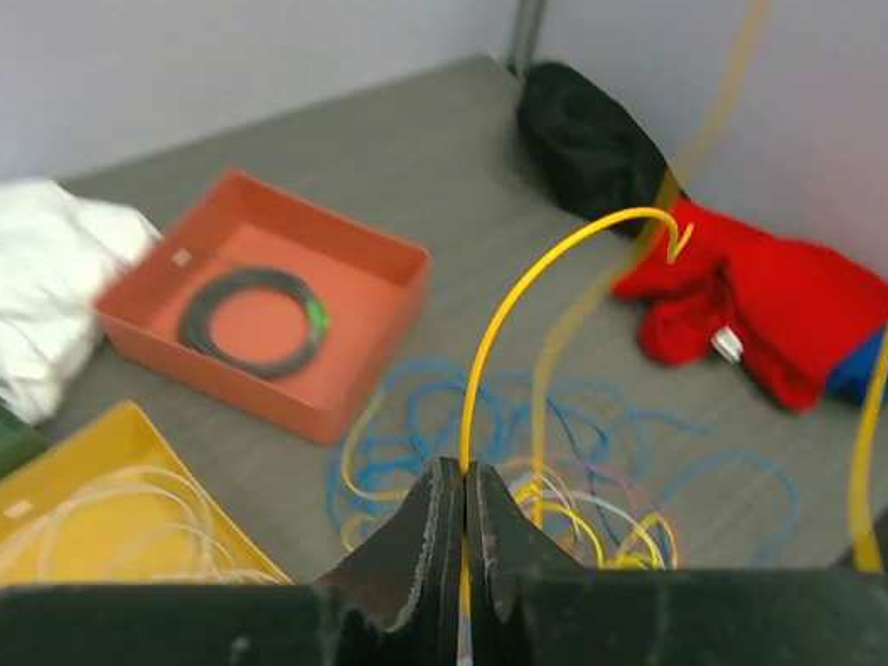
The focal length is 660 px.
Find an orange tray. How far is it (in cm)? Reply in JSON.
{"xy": [368, 277], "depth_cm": 61.3}
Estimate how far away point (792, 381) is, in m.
0.59
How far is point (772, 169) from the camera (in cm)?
68.7
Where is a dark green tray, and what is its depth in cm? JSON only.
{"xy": [21, 442], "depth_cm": 41.6}
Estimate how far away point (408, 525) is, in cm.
10.1
